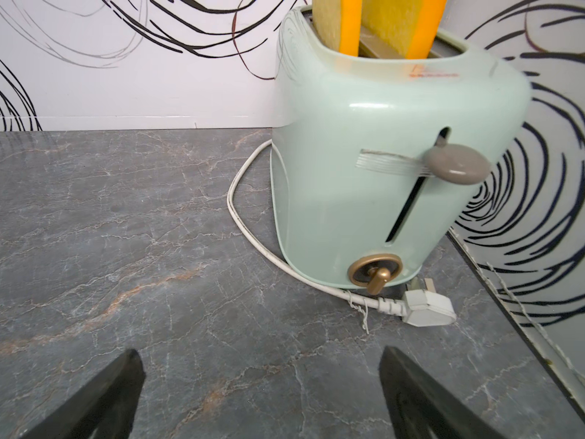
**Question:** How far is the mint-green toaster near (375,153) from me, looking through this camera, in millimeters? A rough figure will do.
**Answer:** Around 125 millimetres.

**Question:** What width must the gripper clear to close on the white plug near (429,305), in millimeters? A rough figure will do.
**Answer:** Close to 34 millimetres.

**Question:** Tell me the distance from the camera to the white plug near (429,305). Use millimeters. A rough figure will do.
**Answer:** 188 millimetres from the camera.

